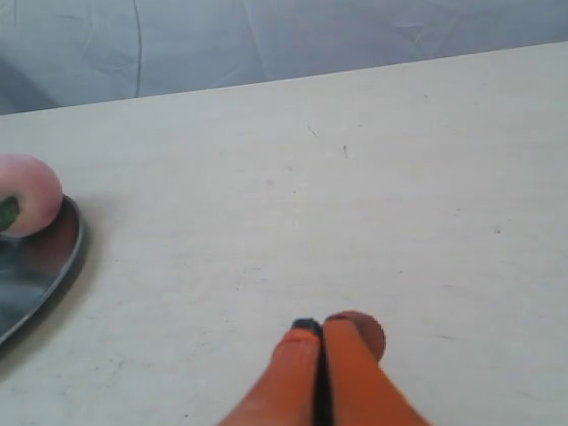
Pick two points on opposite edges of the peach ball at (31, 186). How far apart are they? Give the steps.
Actual size ≈ 7.1 cm
Opposite edges: (31, 156), (31, 234)
Size in the image = 234 − 156 = 78 px
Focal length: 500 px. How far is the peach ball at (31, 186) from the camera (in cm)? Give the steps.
Distance = focal length × actual size ÷ size in the image = 500 × 7.1 ÷ 78 = 45.5 cm
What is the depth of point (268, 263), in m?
0.397
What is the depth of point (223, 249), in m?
0.420
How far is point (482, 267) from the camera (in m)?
0.352
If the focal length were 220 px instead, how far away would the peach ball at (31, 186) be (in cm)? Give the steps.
Distance = focal length × actual size ÷ size in the image = 220 × 7.1 ÷ 78 = 20.0 cm
